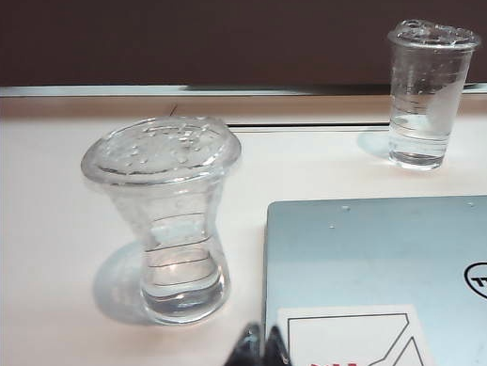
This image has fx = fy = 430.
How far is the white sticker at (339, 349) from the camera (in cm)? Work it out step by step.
Physical size ≈ 8.2 cm
Endpoints: (288, 349), (426, 349)
Apparent size = 426 − 288 = 138 px
Depth = focal length × physical size / apparent size = 430 × 8.2 / 138 = 25.6 cm
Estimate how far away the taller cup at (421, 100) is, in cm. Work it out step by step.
Physical size ≈ 16.1 cm
Endpoints: (407, 167), (437, 24)
Apparent size = √((437 − 407)² + (167 − 24)²) = 146 px
Depth = focal length × physical size / apparent size = 430 × 16.1 / 146 = 47.4 cm
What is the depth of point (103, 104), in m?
0.675
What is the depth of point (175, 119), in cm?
28.8
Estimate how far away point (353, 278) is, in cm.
30.7
